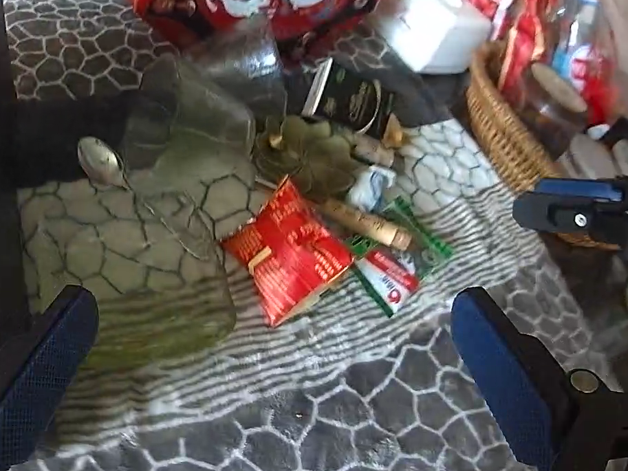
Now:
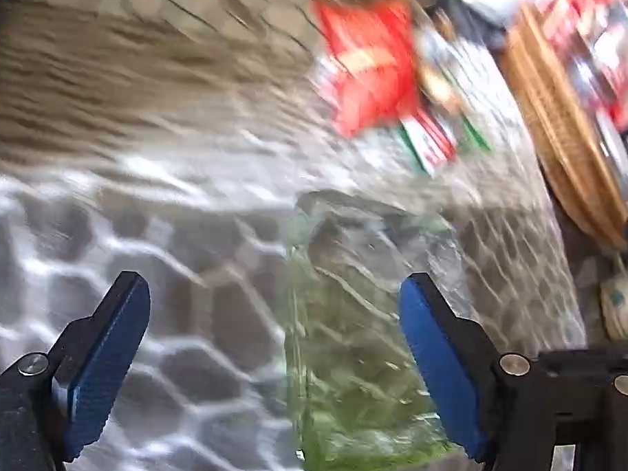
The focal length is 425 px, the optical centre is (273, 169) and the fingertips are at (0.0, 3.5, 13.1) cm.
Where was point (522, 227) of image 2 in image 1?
[509, 299]
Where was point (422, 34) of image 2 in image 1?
[358, 186]
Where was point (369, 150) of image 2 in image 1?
[330, 320]
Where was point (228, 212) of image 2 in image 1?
[224, 417]
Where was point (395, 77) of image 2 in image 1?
[334, 246]
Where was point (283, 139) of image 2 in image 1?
[254, 350]
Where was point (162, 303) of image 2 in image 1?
out of view
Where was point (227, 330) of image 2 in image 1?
out of view
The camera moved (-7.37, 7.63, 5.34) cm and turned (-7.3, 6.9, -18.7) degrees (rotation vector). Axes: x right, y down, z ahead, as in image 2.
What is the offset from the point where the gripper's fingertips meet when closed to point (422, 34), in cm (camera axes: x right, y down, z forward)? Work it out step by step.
In image 1: (358, 186)
Lens distortion: too large to triangulate
Estimated depth ≈ 27.3 cm
Right of the camera ≈ 10.4 cm
Down from the camera ≈ -9.4 cm
From the fingertips = (right, down, depth) − fingertips = (10.4, -9.4, 27.3) − (0.0, 3.5, 13.1) = (10.4, -12.9, 14.2) cm
If I closed now, would that point be between the fingertips? no
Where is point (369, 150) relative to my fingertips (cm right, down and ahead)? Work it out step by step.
In image 1: (330, 320)
Lens distortion: small
With the camera's turn undone = (330, 320) rotated by (7.3, -6.9, 18.7) degrees = (237, 264)
Shift in x = 237 − 369 = -132 px
Pixels from centre = 237 − 273 = -36 px
Depth = (focal length × move right − pixels from centre × move ahead) ÷ shift = (425 × (-7.37) − (-36) × 5.34) ÷ (-132) = (-3132.25 − (-192.24)) ÷ (-132) = -2940.01 ÷ (-132) = 22.3 cm
Right of the camera ≈ 5.2 cm
Down from the camera ≈ -1.0 cm
From the fingertips = (right, down, depth) − fingertips = (5.2, -1.0, 22.3) − (0.0, 3.5, 13.1) = (5.2, -4.5, 9.2) cm
If I closed now, would that point be between the fingertips? no
